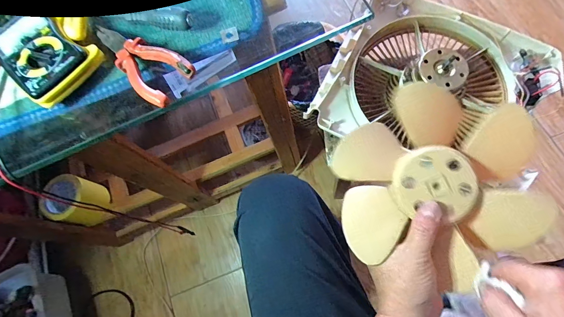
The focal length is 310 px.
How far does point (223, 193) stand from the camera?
2.982ft

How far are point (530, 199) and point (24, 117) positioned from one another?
565 millimetres

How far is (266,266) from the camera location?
0.39 metres

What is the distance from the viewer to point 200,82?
90.1 centimetres

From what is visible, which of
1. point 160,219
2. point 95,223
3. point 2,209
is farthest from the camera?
point 160,219

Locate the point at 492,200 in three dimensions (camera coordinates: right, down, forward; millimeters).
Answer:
(252, 51, 369)

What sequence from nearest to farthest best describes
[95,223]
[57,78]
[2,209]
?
[57,78] < [2,209] < [95,223]

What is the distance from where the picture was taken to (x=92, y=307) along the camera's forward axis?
3.040 feet

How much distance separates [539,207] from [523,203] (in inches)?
0.58

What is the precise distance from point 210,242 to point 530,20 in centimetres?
130.2

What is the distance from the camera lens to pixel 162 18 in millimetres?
312

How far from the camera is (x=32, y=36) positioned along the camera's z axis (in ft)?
1.03

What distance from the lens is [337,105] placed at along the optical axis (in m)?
0.56

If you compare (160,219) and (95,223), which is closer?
(95,223)

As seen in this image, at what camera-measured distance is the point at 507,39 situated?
0.58 m

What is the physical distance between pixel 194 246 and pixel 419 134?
777 millimetres

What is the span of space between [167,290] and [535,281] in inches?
35.18

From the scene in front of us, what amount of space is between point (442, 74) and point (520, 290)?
0.34 metres

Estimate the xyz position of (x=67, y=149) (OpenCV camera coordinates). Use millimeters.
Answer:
(-204, -9, 292)

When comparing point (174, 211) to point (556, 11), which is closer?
point (174, 211)

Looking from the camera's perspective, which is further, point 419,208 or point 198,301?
point 198,301

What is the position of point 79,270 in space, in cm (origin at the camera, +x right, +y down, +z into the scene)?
(-59.7, 32.9, 90.4)

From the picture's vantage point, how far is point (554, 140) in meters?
0.89
